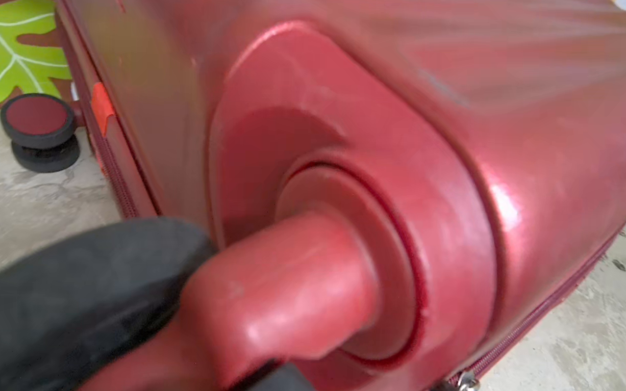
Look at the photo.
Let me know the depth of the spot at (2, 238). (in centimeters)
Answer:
Roughly 26 centimeters.
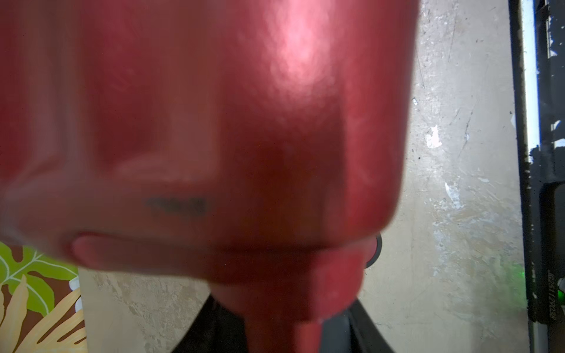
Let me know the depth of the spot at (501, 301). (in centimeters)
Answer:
Roughly 21 centimeters.
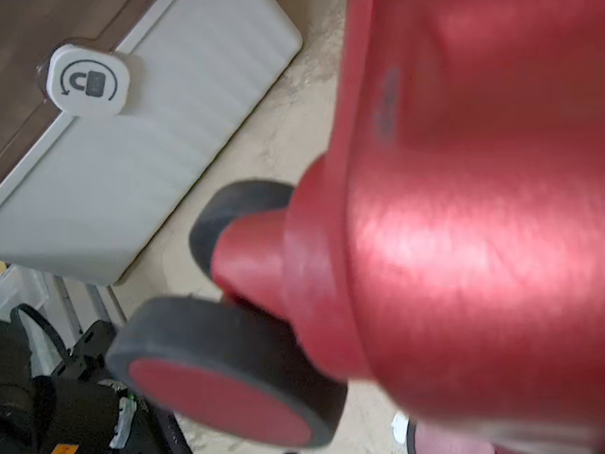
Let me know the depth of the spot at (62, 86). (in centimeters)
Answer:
Roughly 42 centimeters.
